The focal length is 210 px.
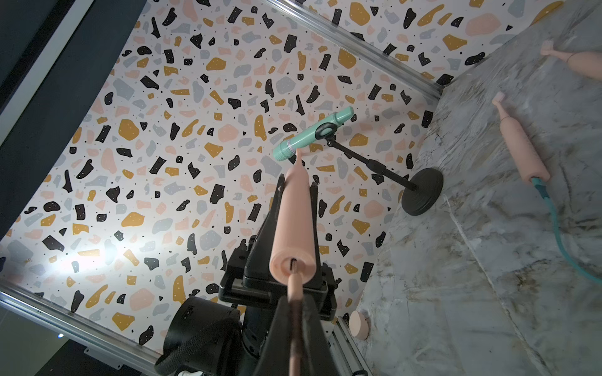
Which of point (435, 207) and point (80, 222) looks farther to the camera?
point (80, 222)

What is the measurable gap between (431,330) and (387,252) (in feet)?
0.71

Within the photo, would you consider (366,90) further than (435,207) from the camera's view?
Yes

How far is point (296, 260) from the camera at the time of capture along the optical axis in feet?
0.35

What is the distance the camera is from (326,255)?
2.084ft

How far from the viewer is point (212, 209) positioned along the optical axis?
0.63 m

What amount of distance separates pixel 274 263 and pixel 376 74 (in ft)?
2.44

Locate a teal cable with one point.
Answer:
(557, 234)

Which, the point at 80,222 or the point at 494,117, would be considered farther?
the point at 80,222

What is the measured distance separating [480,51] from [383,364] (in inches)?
27.92

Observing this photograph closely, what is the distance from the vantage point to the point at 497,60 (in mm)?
468

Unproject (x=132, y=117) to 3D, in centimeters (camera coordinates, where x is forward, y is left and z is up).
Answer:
(63.4, 49.3, 19.5)

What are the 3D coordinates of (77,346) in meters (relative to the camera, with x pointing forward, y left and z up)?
(0.620, 0.643, -0.437)

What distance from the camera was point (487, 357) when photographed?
0.825 ft

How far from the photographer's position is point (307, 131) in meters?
0.49

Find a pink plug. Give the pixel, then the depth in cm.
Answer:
[295,285], 9.5 cm

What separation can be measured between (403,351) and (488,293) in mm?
173

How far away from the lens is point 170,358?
0.660ft

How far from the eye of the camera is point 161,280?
1.948 ft
